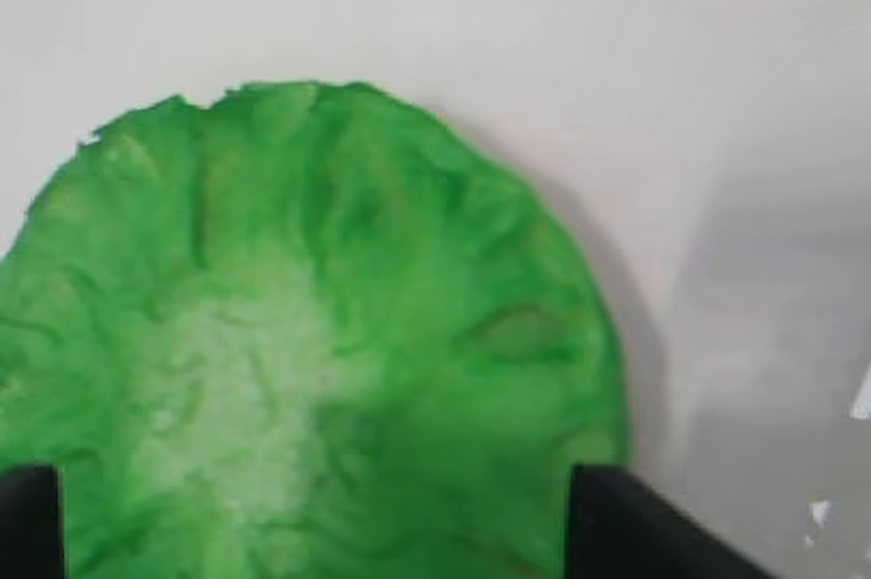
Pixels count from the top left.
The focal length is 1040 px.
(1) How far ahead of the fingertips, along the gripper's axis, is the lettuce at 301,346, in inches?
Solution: About 2.3 in
